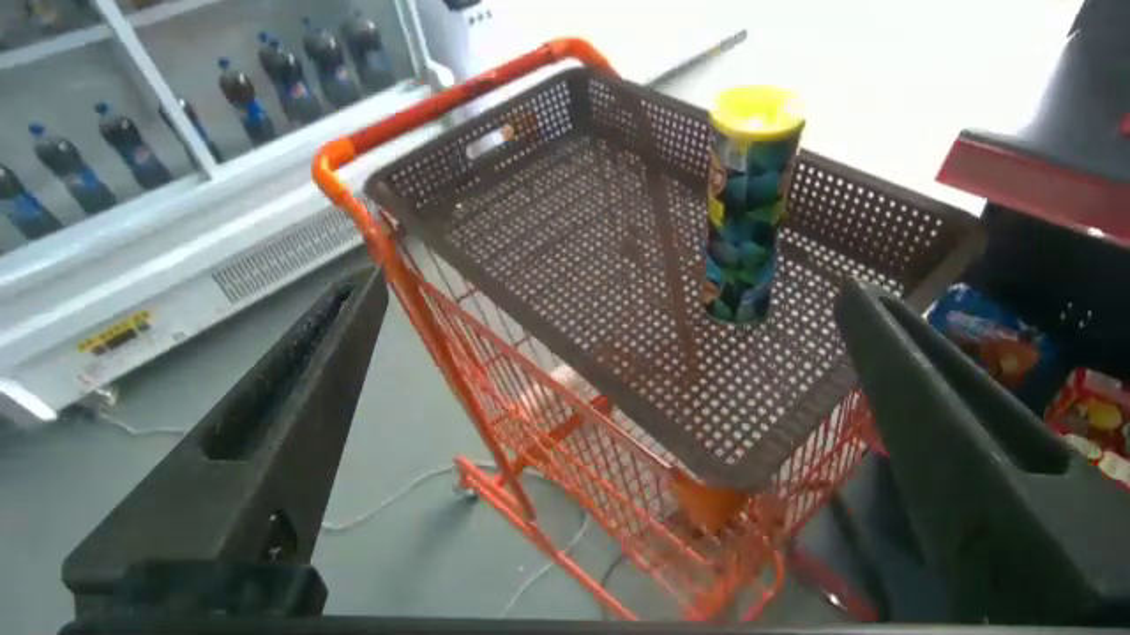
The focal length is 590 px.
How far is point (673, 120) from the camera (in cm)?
66.0
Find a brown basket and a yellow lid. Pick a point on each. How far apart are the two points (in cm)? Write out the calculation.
Brown basket: pixel (551, 194), depth: about 69.4 cm
Yellow lid: pixel (754, 115), depth: about 40.7 cm
Offset across the image: about 14.6 cm
Depth offset = 69.4 - 40.7 = 28.7 cm
Straight-line distance = sqrt(offset across the image^2 + depth offset^2) = sqrt(14.6^2 + 28.7^2) = 32.2 cm
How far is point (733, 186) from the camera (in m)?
0.433
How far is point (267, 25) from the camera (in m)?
1.271
